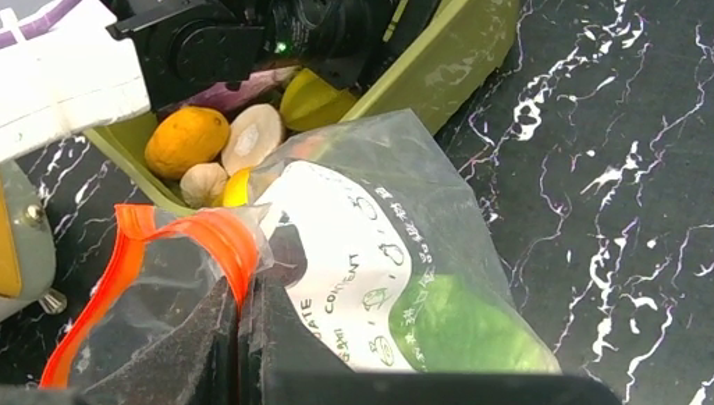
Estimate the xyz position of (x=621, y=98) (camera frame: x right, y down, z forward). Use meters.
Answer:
(0.225, -0.089, 0.555)

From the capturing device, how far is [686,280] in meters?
0.478

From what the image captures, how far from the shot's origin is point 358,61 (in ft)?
1.503

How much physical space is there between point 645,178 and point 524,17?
0.201 m

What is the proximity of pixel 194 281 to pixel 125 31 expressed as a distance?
8.93 inches

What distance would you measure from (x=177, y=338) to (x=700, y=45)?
583mm

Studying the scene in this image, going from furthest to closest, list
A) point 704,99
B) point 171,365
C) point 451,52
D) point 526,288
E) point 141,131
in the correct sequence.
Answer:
point 141,131
point 704,99
point 526,288
point 451,52
point 171,365

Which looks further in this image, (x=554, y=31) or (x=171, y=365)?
(x=554, y=31)

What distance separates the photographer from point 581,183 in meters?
0.529

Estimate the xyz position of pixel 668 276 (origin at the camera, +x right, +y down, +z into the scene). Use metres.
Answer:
(0.231, 0.056, 0.482)

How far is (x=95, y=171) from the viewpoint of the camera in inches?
26.12

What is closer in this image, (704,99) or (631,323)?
(631,323)

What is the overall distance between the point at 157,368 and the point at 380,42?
1.316 ft

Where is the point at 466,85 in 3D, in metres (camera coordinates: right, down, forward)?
(0.092, -0.100, 0.536)

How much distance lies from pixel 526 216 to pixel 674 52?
0.197 m

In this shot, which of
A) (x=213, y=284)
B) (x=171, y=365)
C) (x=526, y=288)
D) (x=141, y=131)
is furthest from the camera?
(x=141, y=131)

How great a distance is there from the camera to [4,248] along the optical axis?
509 mm

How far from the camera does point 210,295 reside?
0.117 metres

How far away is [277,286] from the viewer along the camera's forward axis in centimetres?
13.5

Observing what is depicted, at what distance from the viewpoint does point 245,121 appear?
566mm

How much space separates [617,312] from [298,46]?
0.308m

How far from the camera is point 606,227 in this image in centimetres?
50.9

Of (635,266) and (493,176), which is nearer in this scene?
(635,266)
